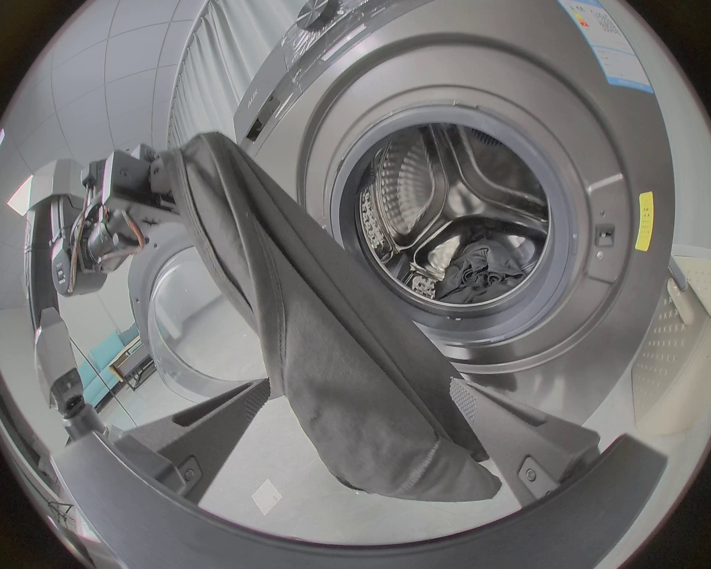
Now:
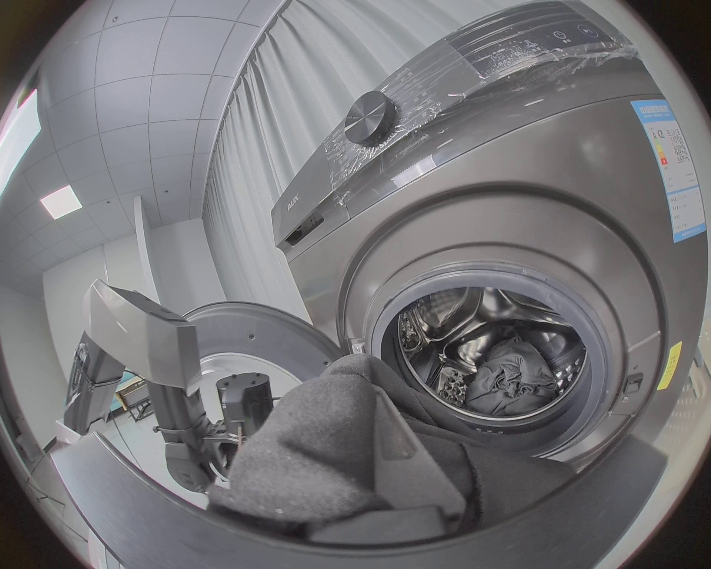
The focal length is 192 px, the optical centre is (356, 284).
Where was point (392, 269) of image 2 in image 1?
[342, 132]
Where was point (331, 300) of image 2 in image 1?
[291, 185]
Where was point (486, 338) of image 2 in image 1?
[454, 242]
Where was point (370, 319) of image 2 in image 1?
[327, 193]
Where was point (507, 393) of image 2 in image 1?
[475, 287]
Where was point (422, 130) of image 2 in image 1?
[359, 10]
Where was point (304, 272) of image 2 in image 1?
[265, 165]
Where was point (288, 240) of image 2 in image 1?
[249, 136]
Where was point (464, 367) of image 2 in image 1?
[434, 275]
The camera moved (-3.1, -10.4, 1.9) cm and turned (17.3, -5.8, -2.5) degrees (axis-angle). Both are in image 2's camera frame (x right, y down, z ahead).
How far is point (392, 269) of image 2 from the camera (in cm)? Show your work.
Same point in image 1: (342, 132)
Lens distortion: too large to triangulate
Depth by eye ≈ 23.1 cm
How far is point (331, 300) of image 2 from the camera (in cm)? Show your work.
Same point in image 1: (291, 185)
Lens distortion: too large to triangulate
Depth by eye ≈ 32.7 cm
